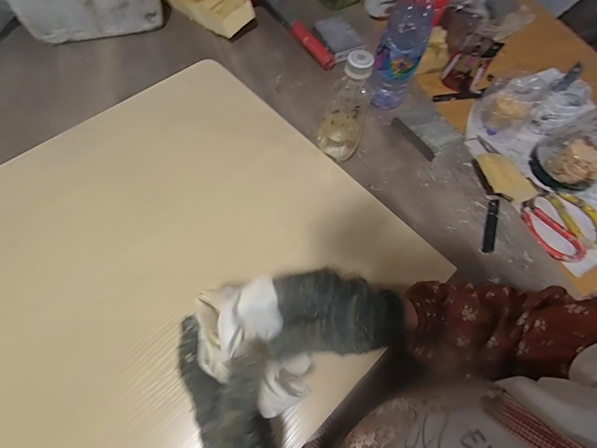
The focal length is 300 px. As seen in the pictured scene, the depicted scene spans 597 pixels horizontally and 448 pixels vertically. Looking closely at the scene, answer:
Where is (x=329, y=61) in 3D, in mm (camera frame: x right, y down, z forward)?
(58, -298, 550)

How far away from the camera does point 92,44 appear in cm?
56.2

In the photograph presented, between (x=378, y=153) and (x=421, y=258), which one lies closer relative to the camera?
(x=421, y=258)

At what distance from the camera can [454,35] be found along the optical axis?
22.33 inches

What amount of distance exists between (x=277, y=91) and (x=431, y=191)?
31.7cm

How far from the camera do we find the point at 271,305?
256mm

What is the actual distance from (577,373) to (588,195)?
0.403 metres

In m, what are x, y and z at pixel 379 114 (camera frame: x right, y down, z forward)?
(0.142, -0.192, 0.527)

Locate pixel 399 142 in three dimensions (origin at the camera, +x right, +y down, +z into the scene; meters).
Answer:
(0.172, -0.138, 0.510)

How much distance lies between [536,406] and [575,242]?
0.373 m

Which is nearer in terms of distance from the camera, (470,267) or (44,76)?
(470,267)

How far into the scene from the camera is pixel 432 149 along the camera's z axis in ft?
1.575

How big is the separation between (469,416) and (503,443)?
0.026 metres

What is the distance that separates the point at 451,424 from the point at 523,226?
0.360 m

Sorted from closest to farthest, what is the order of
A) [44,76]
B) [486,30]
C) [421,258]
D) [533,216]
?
[421,258] → [533,216] → [44,76] → [486,30]

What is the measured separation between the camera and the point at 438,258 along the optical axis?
0.408 m

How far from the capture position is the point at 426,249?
0.413 meters

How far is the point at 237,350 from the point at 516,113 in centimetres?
54.4

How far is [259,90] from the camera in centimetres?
53.8

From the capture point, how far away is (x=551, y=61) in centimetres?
61.9

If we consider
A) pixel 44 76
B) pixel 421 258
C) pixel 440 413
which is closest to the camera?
pixel 440 413

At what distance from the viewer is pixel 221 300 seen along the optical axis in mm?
288

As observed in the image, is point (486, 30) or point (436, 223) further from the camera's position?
point (486, 30)
